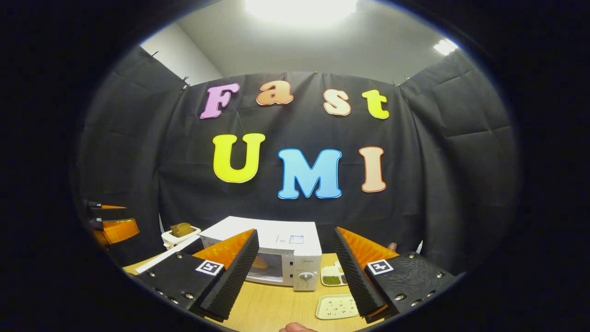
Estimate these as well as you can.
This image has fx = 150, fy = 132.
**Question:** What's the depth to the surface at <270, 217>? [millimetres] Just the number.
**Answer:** 732

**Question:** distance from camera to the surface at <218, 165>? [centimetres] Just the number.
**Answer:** 74.7

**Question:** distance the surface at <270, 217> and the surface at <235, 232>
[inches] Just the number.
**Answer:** 12.5

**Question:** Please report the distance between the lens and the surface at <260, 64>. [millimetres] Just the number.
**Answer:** 1535

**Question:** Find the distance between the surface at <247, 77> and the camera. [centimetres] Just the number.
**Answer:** 82.8

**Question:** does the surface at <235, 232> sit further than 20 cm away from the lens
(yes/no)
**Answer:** Yes.

